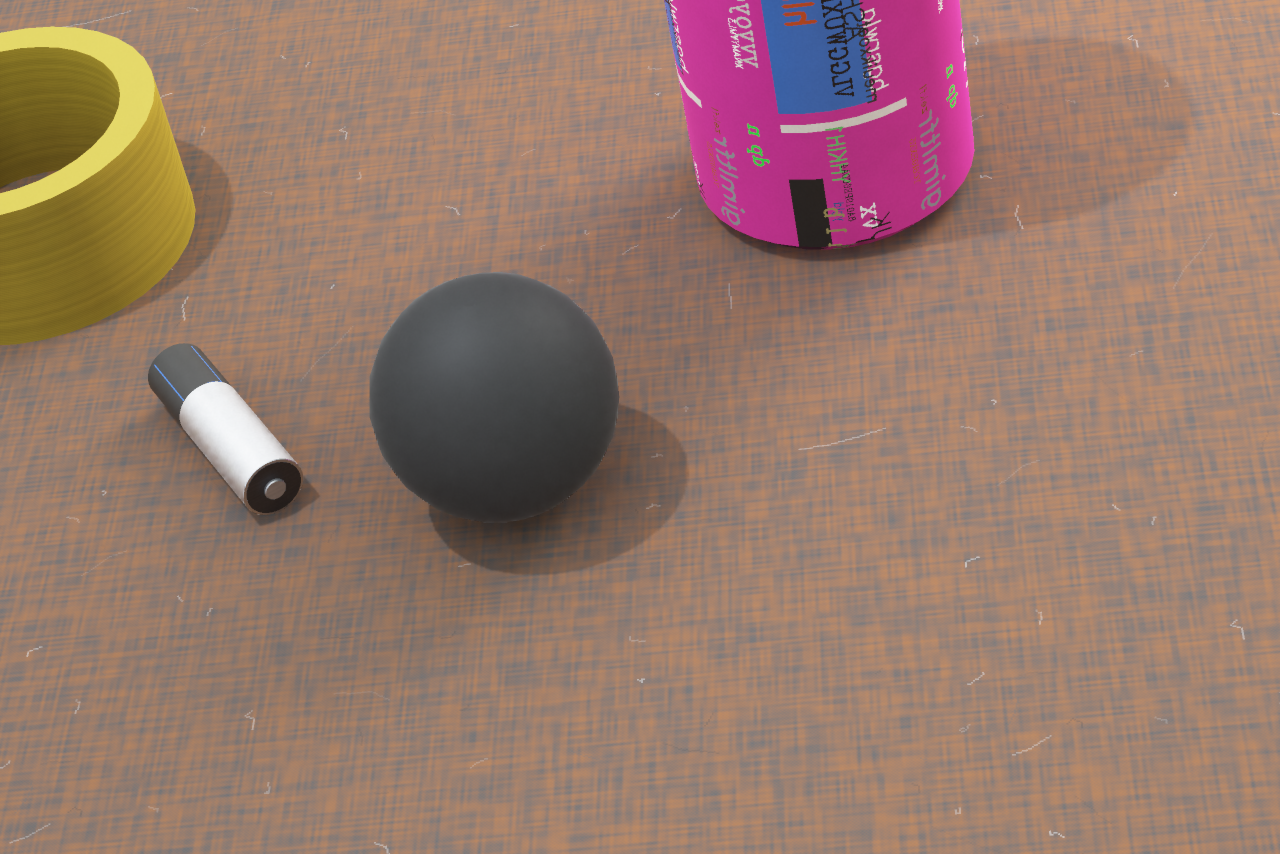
### Find the depth of the ball @ (x=493, y=397).
[a] 1.213 metres
[b] 0.748 metres
[b]

### Find the depth of pixel (x=194, y=218).
[a] 0.918 metres
[b] 0.435 metres
[a]

### Find the depth of pixel (x=713, y=53).
[a] 0.817 metres
[b] 0.510 metres
[a]

### Find the depth of the battery @ (x=225, y=429).
[a] 0.412 metres
[b] 0.814 metres
[b]

### Find the depth of pixel (x=826, y=445).
[a] 0.797 metres
[b] 1.394 metres
[c] 2.440 metres
[d] 0.455 metres
[a]

### Find the depth of pixel (x=36, y=138).
[a] 0.941 metres
[b] 3.063 metres
[c] 1.698 metres
[d] 0.522 metres
[a]

### How far is the ball @ (x=493, y=397) located from the battery @ (x=225, y=429)?
[a] 0.281 metres
[b] 0.467 metres
[c] 0.169 metres
[d] 0.102 metres
[d]

